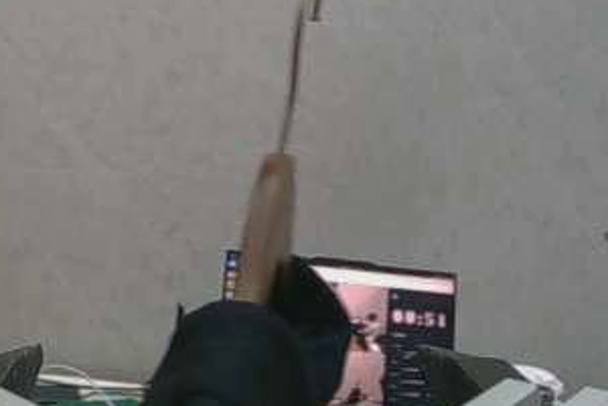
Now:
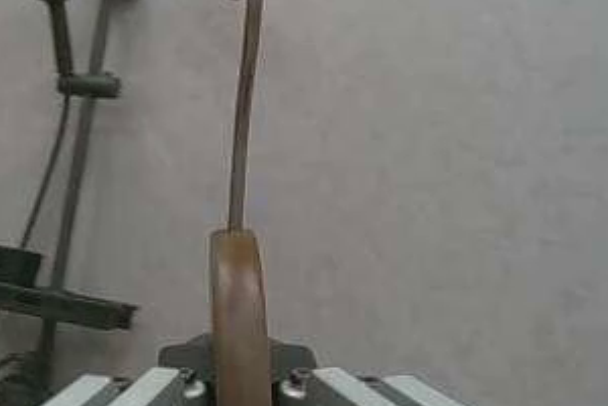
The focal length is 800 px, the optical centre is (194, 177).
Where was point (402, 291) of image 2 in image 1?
[27, 73]
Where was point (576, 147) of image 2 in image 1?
out of view
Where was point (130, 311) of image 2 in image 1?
out of view
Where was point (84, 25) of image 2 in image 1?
out of view
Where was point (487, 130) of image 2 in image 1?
out of view
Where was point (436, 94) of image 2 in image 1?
out of view
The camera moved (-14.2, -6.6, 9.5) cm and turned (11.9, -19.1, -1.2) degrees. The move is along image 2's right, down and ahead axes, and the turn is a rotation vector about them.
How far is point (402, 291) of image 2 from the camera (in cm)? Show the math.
Same point in image 1: (27, 73)
Lens distortion: small
With the camera's turn undone = (27, 73) rotated by (-11.9, 19.1, 1.2) degrees = (298, 241)
Shift in x = 298 - 402 = -104 px
Pixels from centre = 298 - 194 = 104 px
Depth = (focal length * move right - pixels from centre * move ahead) / shift = (800 * (-14.2) - 104 * 9.5) / (-104) = (-11360 - 988) / (-104) = -12348 / (-104) = 118.7 cm
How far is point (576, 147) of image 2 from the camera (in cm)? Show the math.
Same point in image 1: out of view, so can't triangulate
Estimated depth: about 114.7 cm
